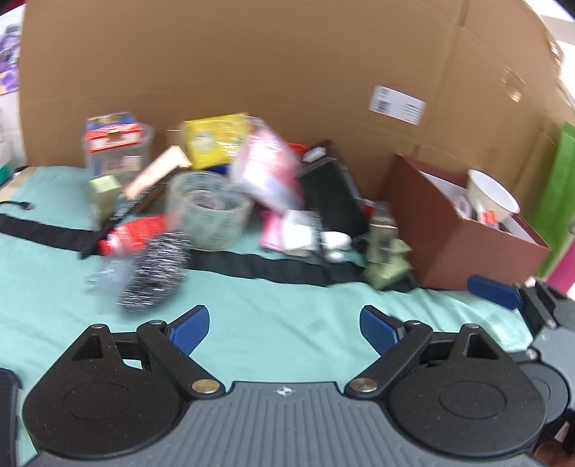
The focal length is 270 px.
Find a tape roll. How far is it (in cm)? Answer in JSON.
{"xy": [212, 212], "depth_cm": 23.9}
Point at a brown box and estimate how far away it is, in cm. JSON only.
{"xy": [464, 236], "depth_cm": 24.7}
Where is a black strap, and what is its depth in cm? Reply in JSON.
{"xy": [252, 266], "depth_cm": 26.2}
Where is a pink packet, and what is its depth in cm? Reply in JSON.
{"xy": [267, 168], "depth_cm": 28.4}
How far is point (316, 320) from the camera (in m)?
0.23
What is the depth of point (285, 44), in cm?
26.5
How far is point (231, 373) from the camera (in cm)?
17.4
